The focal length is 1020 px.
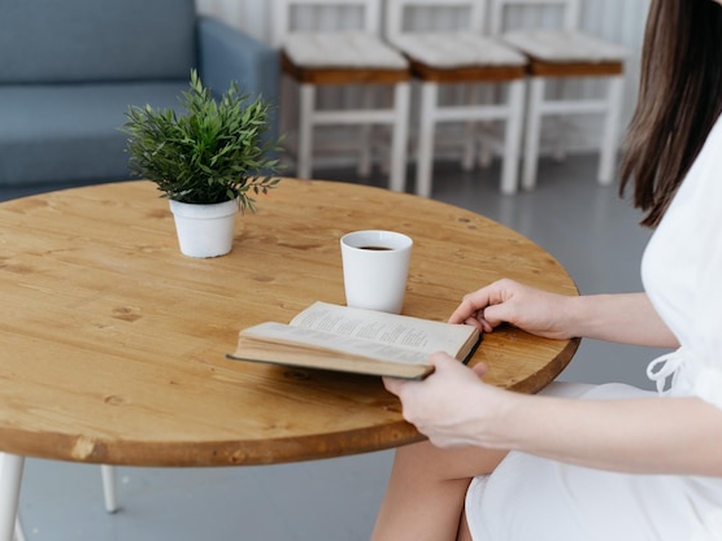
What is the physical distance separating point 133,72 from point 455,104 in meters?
1.45

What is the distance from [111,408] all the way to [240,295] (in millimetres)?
328

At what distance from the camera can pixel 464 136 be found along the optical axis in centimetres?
418

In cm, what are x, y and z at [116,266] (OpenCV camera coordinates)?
(-33, -1, 136)

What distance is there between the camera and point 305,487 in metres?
1.95

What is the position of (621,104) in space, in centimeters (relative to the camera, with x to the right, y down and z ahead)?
(107, -68, 415)

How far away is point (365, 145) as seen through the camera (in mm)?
4000

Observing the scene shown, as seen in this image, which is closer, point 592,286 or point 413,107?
point 592,286

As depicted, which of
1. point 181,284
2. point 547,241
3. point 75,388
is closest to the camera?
point 75,388

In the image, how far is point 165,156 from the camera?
1.33 meters

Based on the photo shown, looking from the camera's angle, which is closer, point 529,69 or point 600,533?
point 600,533

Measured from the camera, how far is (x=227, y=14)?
3822 mm

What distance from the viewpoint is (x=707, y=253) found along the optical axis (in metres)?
0.85

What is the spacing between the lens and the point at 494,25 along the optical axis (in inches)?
163

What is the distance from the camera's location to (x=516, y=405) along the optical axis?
0.93 metres

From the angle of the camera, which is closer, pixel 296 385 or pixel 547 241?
pixel 296 385

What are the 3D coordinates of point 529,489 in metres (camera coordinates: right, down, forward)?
(0.19, 0.24, 1.13)

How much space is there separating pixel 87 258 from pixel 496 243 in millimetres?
585

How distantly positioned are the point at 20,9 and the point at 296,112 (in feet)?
3.73

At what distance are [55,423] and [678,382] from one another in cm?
64

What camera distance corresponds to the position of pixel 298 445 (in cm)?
94

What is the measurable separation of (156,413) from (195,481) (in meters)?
1.02

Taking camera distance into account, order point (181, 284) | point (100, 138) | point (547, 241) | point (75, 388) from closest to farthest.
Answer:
point (75, 388) < point (181, 284) < point (100, 138) < point (547, 241)
